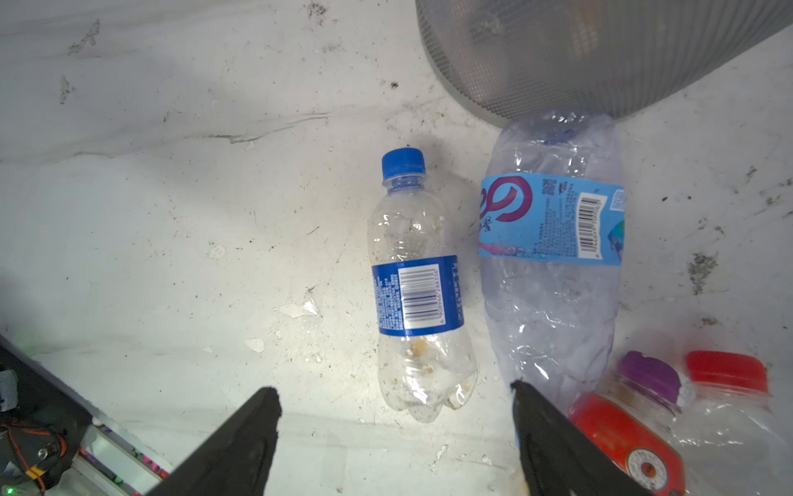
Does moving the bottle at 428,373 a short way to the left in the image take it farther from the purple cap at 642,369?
yes
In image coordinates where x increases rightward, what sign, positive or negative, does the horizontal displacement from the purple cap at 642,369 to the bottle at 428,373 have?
negative
